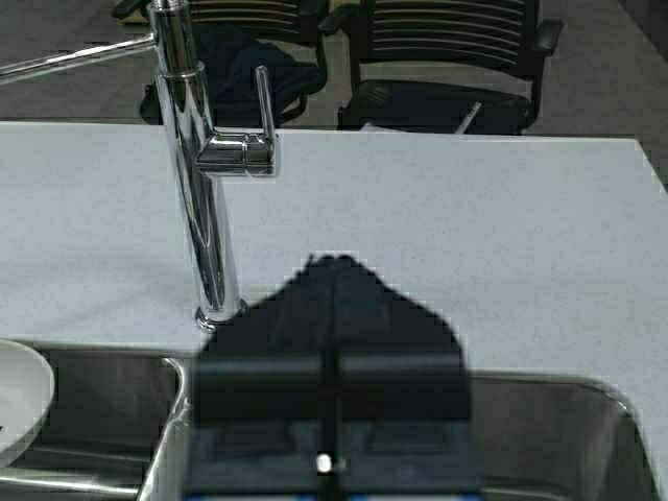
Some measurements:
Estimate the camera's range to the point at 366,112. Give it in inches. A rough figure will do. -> 67 in
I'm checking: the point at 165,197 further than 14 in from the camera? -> Yes
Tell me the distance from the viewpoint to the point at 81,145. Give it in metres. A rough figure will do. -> 0.94 m
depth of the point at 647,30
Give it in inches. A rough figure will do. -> 139 in
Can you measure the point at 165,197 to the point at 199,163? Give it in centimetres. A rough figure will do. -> 31 cm
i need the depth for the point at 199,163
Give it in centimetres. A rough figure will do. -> 54 cm
